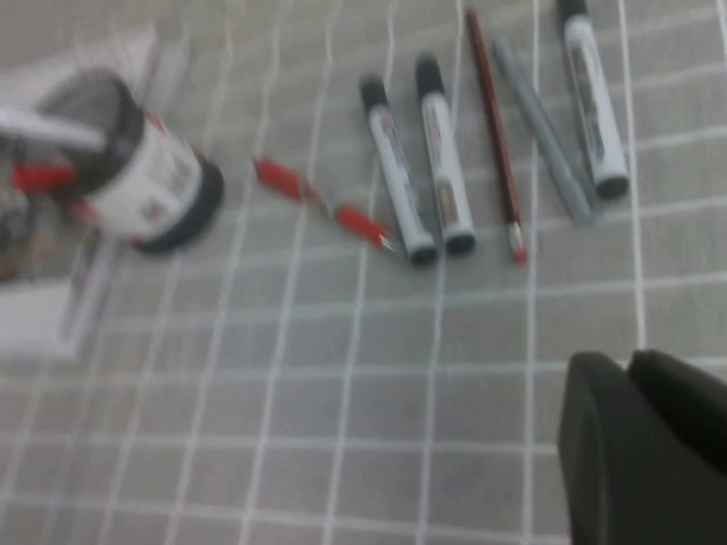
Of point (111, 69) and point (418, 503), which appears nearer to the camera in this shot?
point (418, 503)

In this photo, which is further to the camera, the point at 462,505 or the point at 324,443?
the point at 324,443

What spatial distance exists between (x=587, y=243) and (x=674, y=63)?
0.350ft

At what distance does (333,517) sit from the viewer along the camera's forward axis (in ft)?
1.10

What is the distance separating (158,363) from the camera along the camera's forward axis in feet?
1.41

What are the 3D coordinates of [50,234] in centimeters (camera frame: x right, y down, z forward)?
(-22.4, -3.4, 50.9)

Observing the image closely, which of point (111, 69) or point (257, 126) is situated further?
point (111, 69)

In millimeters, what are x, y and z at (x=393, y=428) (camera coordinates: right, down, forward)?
(19, 74, 339)

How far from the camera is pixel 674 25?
0.36 metres

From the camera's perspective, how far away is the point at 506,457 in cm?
30.9

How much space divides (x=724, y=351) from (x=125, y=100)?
33.9cm

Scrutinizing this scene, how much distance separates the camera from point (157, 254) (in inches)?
18.51

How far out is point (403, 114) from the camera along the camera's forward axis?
421 mm

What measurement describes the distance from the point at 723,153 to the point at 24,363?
45.2 centimetres

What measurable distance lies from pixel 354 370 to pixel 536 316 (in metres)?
0.10

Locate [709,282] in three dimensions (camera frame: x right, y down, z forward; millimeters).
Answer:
(153, 1, 300)

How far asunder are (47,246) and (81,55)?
0.19m

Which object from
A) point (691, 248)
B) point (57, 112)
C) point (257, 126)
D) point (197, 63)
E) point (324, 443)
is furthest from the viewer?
point (197, 63)

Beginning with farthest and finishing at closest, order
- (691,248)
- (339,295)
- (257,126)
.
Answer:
(257,126) → (339,295) → (691,248)

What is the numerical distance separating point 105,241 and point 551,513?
0.35 m

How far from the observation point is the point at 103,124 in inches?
15.64

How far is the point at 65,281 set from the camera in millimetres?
481

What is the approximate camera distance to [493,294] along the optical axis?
344mm
